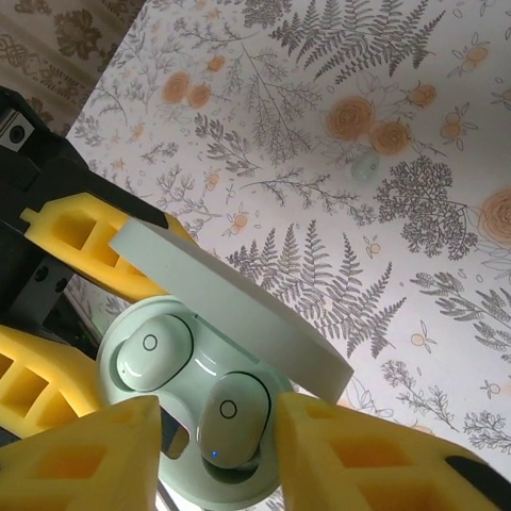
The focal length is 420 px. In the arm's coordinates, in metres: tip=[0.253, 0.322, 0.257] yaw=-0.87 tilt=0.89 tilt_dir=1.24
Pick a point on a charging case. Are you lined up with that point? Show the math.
Charging case: pixel (246, 332)
Where the gripper would land if lowered vertically: (226, 412)
Gap right in the image ≈ 0.015 m
Gap up in the image ≈ 0.016 m
Image right, in the arm's axes = (cos(yaw), sin(yaw)) = (cos(-0.87), sin(-0.87)) = (0.645, -0.764)
Image up, in the arm's axes = (-sin(yaw), cos(yaw)) = (0.764, 0.645)
Move = gap right × image right + gap up × image up = 0.015 × (0.645, -0.764) + 0.016 × (0.764, 0.645) = (0.022, -0.001) m
New position = tip + move = (0.253, 0.322) + (0.022, -0.001) = (0.275, 0.321) m
Length of the move = √(0.022² + (-0.001)²) = 0.022 m
Lined up (within 0.02 m)? 0.022 ≥ 0.02, so no
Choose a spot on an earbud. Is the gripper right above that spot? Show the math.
Earbud: pixel (159, 350)
Where the gripper would land if lowered vertically: (226, 412)
Gap right in the image ≈ -0.018 m
Gap up in the image ≈ 0.015 m
Image right, in the arm's axes = (cos(yaw), sin(yaw)) = (cos(-0.87), sin(-0.87)) = (0.645, -0.764)
Image up, in the arm's axes = (-sin(yaw), cos(yaw)) = (0.764, 0.645)
Move = gap right × image right + gap up × image up = -0.018 × (0.645, -0.764) + 0.015 × (0.764, 0.645) = (0.000, 0.023) m
New position = tip + move = (0.253, 0.322) + (0.000, 0.023) = (0.253, 0.345) m
Length of the move = √(0.000² + 0.023²) = 0.023 m
Lined up (within 0.02 m)? 0.023 ≥ 0.02, so no
